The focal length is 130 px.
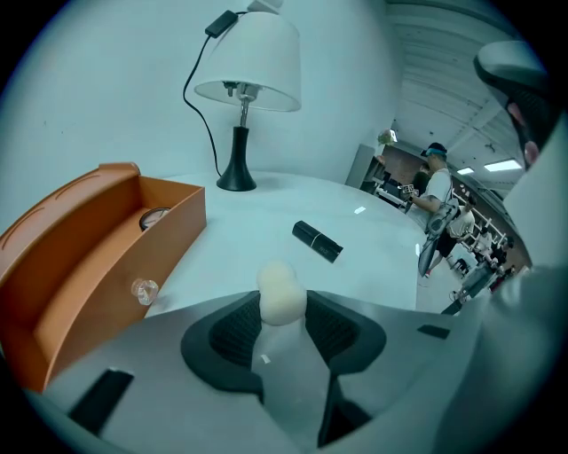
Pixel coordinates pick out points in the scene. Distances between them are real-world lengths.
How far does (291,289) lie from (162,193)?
0.665 feet

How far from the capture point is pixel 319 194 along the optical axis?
39.6cm

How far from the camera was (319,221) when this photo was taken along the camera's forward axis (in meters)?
0.256

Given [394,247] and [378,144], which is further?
[378,144]

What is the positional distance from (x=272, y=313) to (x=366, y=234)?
0.253 meters

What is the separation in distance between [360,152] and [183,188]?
3.935 feet

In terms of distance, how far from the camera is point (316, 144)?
0.599m

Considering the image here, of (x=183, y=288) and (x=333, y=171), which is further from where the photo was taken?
(x=333, y=171)

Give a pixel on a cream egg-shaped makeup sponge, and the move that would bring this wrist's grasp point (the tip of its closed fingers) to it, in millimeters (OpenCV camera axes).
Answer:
(281, 293), offset (-8, -5, -17)

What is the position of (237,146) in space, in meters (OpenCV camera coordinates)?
(-0.100, -0.180, 0.265)

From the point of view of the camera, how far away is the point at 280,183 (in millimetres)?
405

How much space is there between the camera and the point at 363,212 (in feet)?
1.191

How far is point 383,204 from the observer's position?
0.533 m

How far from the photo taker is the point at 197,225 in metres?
0.151

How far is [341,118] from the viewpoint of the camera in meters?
0.595

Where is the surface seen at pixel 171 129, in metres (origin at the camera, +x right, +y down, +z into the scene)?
(-0.275, -0.244, 0.233)

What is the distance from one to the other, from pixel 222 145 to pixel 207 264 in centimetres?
37.1

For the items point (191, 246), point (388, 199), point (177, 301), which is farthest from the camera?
point (388, 199)

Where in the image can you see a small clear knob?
(144, 287)

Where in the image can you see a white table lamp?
(248, 70)
